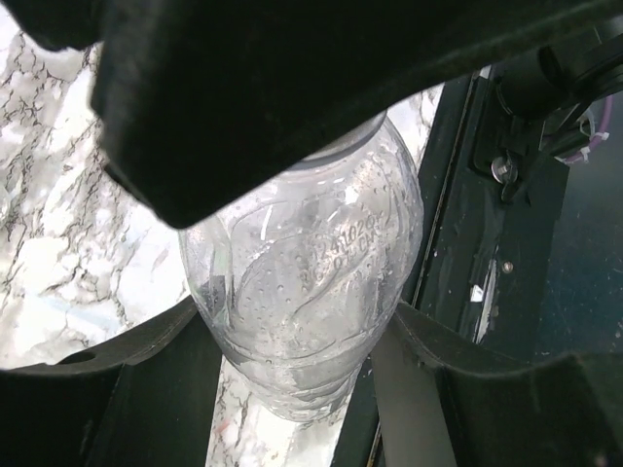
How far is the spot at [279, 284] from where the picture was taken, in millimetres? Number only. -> 76
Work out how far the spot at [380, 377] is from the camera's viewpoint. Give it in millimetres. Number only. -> 120
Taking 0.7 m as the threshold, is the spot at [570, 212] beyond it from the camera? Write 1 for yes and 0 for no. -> 0
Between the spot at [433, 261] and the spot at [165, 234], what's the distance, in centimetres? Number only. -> 23.6
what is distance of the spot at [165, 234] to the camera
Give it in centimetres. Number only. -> 30.0
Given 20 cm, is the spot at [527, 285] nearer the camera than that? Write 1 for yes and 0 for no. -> 0
